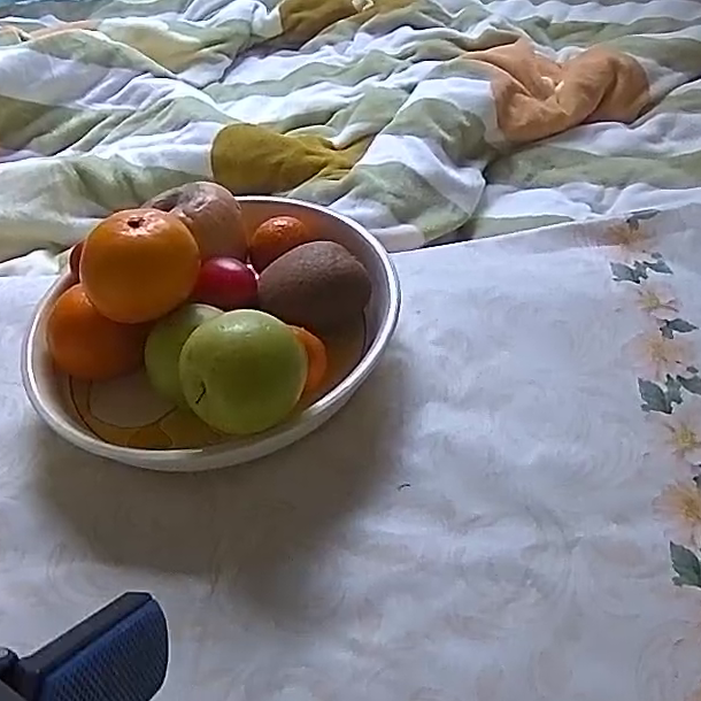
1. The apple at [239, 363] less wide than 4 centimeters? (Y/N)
N
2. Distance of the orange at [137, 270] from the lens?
roughly 37.1 centimeters
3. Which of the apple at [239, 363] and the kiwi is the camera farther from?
the kiwi
